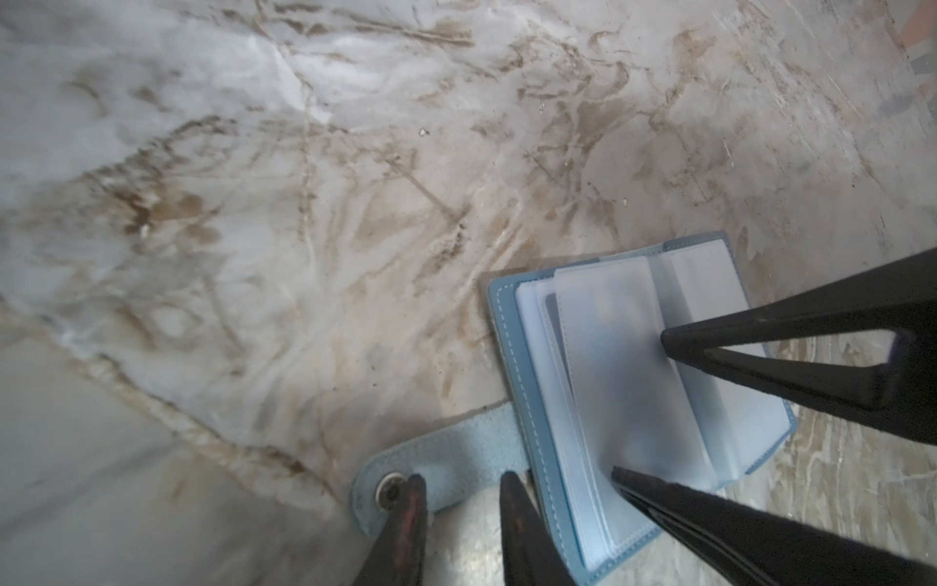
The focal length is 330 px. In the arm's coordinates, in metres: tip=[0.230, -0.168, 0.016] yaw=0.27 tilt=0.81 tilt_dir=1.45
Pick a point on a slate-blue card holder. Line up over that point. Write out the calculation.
Slate-blue card holder: pixel (518, 406)
Spot straight below the gripper: (449, 492)
Offset right in the picture ~ 0.024 m
Offset up in the picture ~ 0.024 m
Picture right, in the arm's axes = (cos(yaw), sin(yaw)) = (cos(0.27), sin(0.27)) = (0.964, 0.267)
Picture up, in the arm's axes = (-sin(yaw), cos(yaw)) = (-0.267, 0.964)
Move = offset right * picture right + offset up * picture up = 0.024 * (0.964, 0.267) + 0.024 * (-0.267, 0.964) = (0.017, 0.030) m
New position = tip + move = (0.230, -0.168) + (0.017, 0.030) = (0.247, -0.138) m
Distance to move = sqrt(0.017**2 + 0.030**2) = 0.034 m
Lined up before moving (within 0.02 m)? 0.034 >= 0.02, so no
